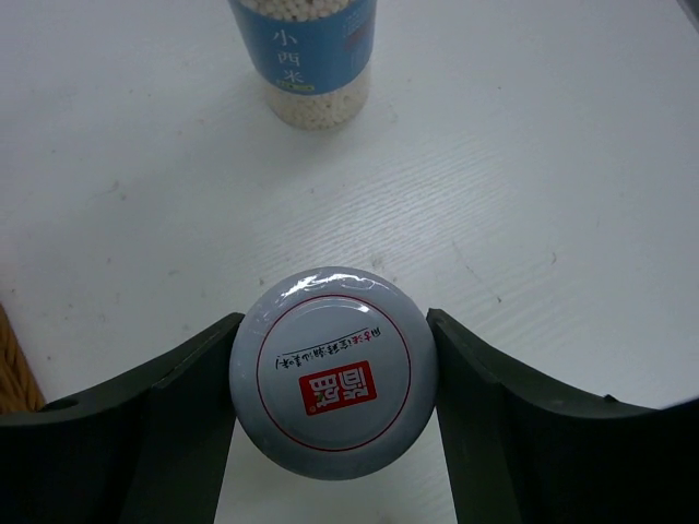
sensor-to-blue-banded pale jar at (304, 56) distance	16.5 cm.
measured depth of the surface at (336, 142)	23.5 cm.
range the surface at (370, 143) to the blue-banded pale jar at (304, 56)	7.7 cm.
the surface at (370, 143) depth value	23.5 cm.
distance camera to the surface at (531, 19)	24.6 cm.
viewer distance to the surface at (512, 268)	22.6 cm.
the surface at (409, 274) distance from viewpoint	22.6 cm.
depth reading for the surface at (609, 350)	22.2 cm.
